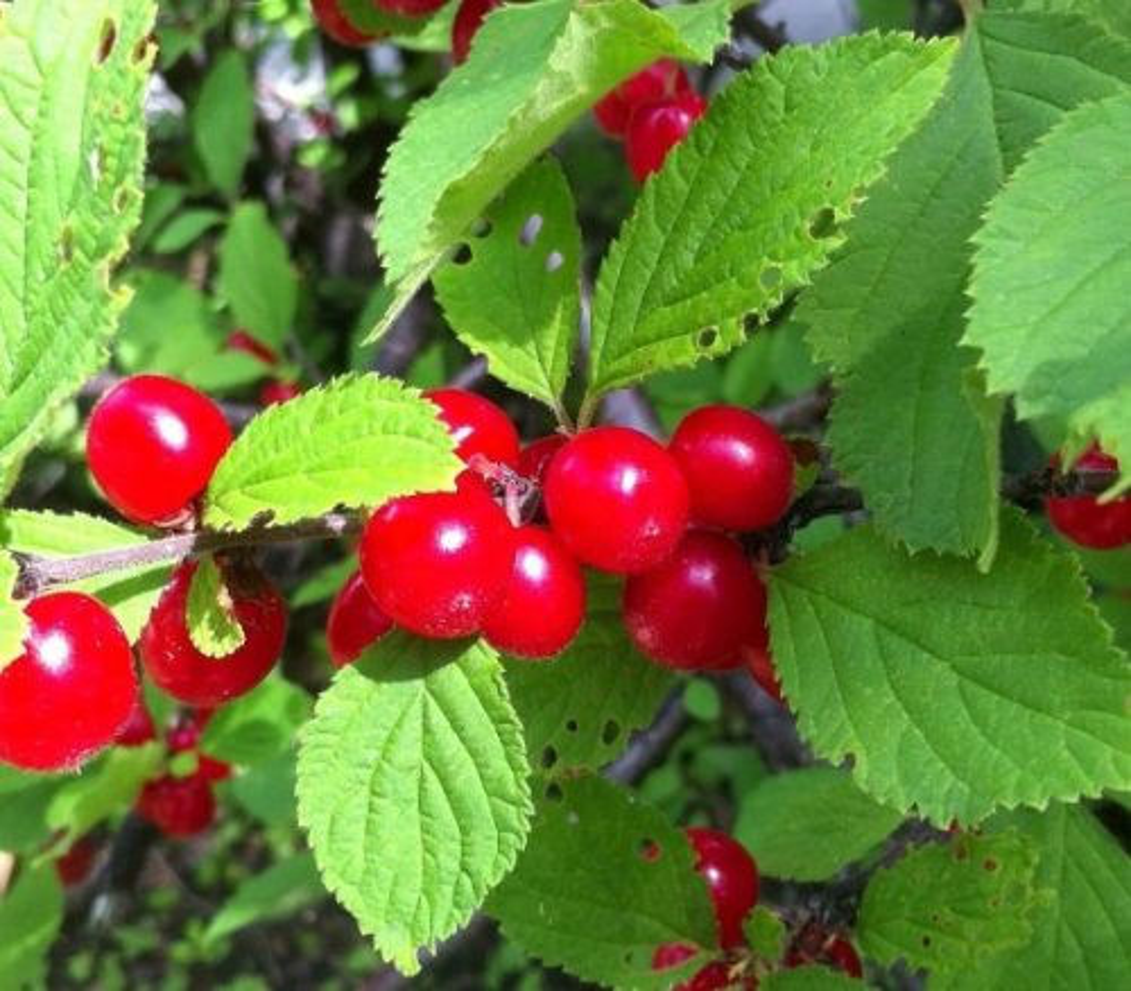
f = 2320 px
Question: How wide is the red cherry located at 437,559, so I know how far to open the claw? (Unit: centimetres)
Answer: Close to 1.3cm.

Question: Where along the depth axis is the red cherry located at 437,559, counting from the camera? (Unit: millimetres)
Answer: Its depth is about 192mm.

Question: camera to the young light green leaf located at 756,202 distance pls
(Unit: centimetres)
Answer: Roughly 20.4cm.

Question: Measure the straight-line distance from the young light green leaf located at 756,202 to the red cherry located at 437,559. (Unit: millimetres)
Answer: roughly 43mm

